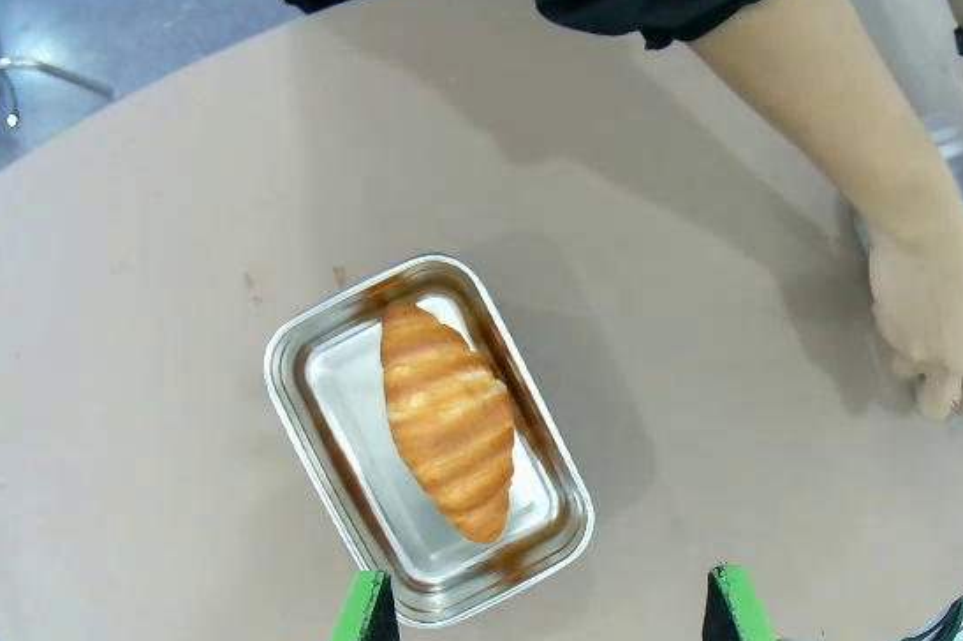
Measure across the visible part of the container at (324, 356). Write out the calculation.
True span ≈ 19.5 cm
Edges: (350, 288), (505, 598)
Span in pixels = sqrt((505 - 350)^2 + (598 - 288)^2) = 347 px
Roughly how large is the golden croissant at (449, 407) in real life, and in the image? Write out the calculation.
True span ≈ 12.2 cm
Edges: (439, 321), (464, 535)
Span in pixels = sqrt((464 - 439)^2 + (535 - 321)^2) = 215 px
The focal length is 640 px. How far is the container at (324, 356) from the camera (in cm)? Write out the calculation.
Distance = focal length * true span / span in pixels = 640 * 19.5 / 347 = 36.0 cm
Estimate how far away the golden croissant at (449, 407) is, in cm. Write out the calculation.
Distance = focal length * true span / span in pixels = 640 * 12.2 / 215 = 36.3 cm
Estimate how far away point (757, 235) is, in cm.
40.3
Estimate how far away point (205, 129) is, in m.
0.353
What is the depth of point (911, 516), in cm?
43.0
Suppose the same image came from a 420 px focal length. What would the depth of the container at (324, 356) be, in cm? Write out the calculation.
Distance = focal length * true span / span in pixels = 420 * 19.5 / 347 = 23.6 cm
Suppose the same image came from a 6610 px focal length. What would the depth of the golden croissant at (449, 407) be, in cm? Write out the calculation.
Distance = focal length * true span / span in pixels = 6610 * 12.2 / 215 = 375.1 cm
